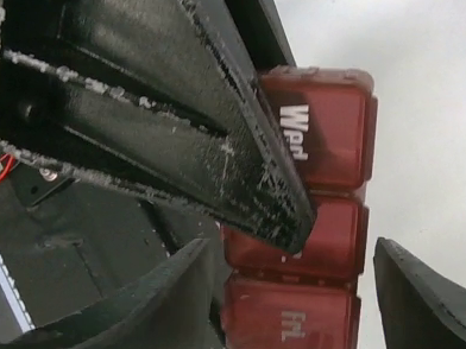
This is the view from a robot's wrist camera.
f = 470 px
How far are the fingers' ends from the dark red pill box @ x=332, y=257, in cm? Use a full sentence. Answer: Measured from the fingertips, the dark red pill box @ x=332, y=257 is 2.7 centimeters away.
